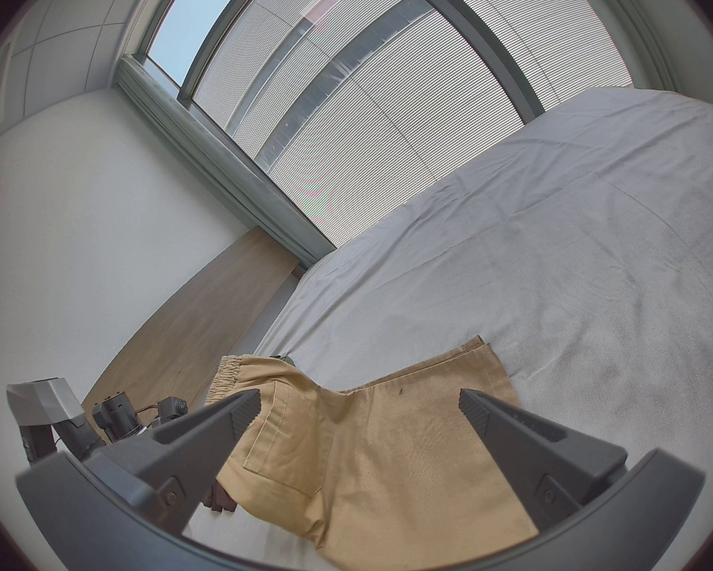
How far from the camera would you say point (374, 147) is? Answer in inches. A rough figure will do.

about 40 inches

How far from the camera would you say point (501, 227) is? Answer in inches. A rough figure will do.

about 14 inches

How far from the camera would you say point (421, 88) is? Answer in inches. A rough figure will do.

about 31 inches

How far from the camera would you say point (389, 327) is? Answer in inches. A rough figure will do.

about 16 inches

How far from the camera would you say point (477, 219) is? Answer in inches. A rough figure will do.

about 17 inches

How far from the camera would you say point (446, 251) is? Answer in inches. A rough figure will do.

about 18 inches

